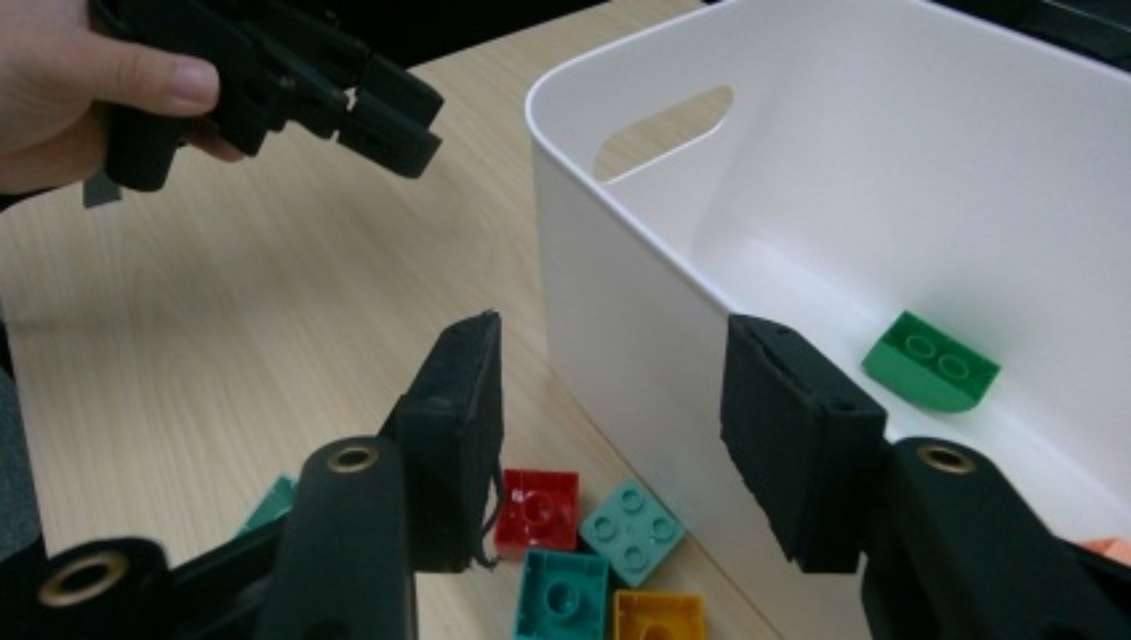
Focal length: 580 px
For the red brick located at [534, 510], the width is 31 mm.
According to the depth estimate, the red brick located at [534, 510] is 234 mm from the camera.
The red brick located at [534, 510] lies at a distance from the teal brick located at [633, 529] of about 40 mm.
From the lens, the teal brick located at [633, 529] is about 228 mm away.
